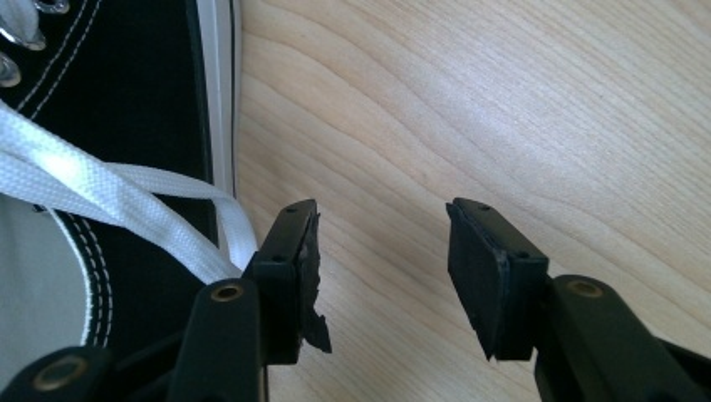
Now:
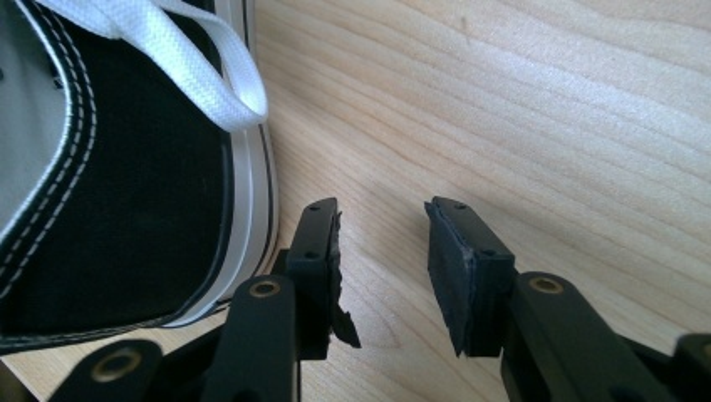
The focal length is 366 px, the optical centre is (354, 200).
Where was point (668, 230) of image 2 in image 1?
hidden
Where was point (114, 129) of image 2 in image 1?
[128, 310]
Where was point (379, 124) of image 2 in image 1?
[348, 253]
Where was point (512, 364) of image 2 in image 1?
on the gripper
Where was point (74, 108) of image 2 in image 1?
[94, 299]
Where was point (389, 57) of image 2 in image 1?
[361, 196]
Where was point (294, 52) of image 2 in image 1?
[274, 177]
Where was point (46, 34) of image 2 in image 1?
[70, 231]
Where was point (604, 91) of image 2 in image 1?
hidden
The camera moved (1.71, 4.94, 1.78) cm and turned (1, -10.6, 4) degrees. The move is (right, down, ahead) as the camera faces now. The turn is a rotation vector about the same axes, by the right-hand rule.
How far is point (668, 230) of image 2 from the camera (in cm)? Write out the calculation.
In image 1: hidden, so can't triangulate
Depth by eye ≈ 10.4 cm
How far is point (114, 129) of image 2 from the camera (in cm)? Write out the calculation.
In image 1: (128, 310)
Lens distortion: small
With the camera's turn undone = (128, 310) rotated by (-1, 10.6, -4) degrees = (219, 319)
Shift in y = 319 - 129 = 190 px
Pixels from centre = 319 - 200 = 119 px
Depth = (focal length × move down - pixels from centre × move ahead) / shift = (366 × 4.94 - 119 × 1.78) / 190 = (1808.04 - 211.82) / 190 = 1596.22 / 190 = 8.4 cm
